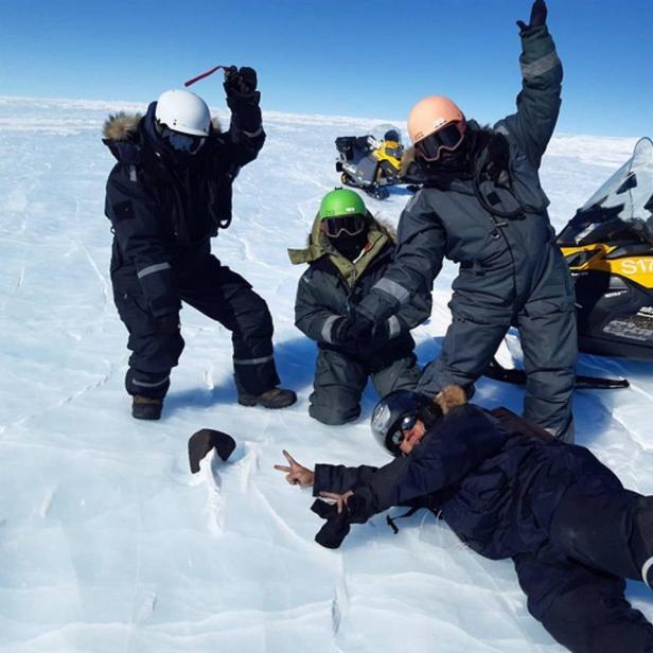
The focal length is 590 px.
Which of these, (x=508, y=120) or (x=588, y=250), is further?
(x=588, y=250)

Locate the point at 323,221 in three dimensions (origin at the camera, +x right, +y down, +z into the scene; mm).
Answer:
(-15, -600, 3381)

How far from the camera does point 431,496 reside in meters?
2.47

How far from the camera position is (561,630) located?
1927 mm

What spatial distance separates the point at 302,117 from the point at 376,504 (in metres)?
56.4

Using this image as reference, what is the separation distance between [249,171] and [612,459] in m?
12.4

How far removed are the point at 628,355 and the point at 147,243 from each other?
2.78 metres

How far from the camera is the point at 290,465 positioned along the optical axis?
8.16 ft

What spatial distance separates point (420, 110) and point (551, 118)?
665 mm

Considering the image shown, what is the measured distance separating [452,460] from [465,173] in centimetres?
138

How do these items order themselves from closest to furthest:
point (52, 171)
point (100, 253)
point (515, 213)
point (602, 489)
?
point (602, 489) < point (515, 213) < point (100, 253) < point (52, 171)

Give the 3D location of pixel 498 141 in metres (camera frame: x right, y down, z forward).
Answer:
(0.80, -0.86, 2.77)

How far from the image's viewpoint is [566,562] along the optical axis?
210 cm

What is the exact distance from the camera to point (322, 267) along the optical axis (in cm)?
349

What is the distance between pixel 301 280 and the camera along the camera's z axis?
358 centimetres

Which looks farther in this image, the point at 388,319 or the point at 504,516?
the point at 388,319

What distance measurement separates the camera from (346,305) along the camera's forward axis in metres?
3.43

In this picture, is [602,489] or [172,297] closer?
[602,489]

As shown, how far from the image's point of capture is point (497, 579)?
227cm

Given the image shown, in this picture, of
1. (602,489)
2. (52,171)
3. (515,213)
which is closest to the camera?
(602,489)

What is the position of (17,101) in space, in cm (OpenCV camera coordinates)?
(-2340, -1706, 4503)

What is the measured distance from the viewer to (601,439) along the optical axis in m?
3.26

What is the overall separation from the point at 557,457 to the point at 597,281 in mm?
1636
